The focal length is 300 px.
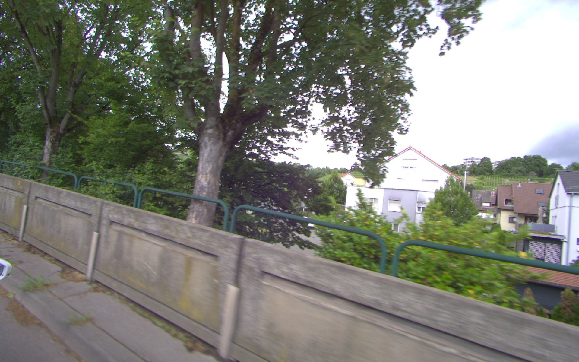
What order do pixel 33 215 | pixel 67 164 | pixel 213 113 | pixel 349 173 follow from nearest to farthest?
pixel 33 215 → pixel 213 113 → pixel 67 164 → pixel 349 173

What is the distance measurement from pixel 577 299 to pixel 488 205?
79658 millimetres

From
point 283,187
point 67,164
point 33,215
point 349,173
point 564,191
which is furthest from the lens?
point 349,173

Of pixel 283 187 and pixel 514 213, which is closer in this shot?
pixel 283 187

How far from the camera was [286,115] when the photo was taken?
21.2 ft

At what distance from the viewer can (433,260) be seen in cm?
432

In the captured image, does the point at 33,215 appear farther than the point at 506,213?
No

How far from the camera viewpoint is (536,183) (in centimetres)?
6024

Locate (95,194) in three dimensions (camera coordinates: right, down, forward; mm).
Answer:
(-5339, 138, 8141)

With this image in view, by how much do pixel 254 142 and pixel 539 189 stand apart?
69.3 metres

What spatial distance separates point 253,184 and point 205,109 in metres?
4.46

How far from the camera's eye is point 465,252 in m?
3.65

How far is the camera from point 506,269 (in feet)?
12.7

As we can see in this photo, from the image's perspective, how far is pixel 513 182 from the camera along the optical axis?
62233 mm

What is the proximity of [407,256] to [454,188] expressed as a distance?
2970 cm

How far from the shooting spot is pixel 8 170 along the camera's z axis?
39.3 feet

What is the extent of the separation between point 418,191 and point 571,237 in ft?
49.9

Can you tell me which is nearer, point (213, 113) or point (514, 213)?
point (213, 113)

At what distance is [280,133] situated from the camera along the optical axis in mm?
11045

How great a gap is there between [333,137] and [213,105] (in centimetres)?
343

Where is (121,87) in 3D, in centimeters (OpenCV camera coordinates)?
(-521, -301, 918)

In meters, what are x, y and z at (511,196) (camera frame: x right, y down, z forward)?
(44.38, 1.44, 59.85)

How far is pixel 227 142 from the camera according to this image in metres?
6.74
